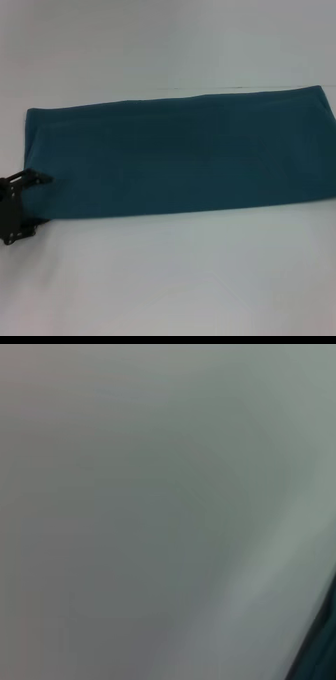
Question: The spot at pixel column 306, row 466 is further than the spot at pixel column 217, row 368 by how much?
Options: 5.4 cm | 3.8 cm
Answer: 3.8 cm

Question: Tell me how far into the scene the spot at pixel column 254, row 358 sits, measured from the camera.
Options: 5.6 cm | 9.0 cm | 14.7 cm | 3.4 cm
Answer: 14.7 cm

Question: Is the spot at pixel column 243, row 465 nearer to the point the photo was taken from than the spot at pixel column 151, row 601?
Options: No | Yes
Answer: No

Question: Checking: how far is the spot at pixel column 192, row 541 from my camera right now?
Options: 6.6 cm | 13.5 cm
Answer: 13.5 cm

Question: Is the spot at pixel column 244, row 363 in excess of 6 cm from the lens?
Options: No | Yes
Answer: Yes

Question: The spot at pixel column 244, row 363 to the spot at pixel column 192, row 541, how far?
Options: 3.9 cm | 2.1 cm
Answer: 3.9 cm

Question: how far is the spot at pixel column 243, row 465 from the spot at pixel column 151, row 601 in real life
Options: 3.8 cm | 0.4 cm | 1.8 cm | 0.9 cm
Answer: 3.8 cm

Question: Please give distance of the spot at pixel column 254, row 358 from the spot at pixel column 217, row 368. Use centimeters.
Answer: 1.3 cm.

